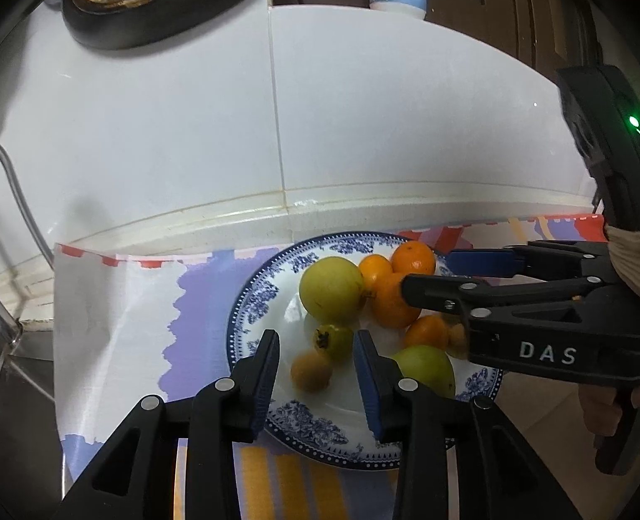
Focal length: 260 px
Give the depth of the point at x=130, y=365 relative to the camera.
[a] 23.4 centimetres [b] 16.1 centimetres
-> b
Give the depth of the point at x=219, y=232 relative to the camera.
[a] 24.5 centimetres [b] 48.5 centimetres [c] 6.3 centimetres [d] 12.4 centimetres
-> a
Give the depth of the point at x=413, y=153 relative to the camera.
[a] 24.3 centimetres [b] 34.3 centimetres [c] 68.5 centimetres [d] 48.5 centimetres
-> a
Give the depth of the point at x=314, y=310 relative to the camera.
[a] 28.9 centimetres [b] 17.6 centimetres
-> b
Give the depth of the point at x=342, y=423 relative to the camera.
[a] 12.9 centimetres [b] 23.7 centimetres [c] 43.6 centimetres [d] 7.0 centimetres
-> a
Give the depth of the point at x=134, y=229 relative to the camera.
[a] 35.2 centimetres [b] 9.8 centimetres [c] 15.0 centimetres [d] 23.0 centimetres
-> d
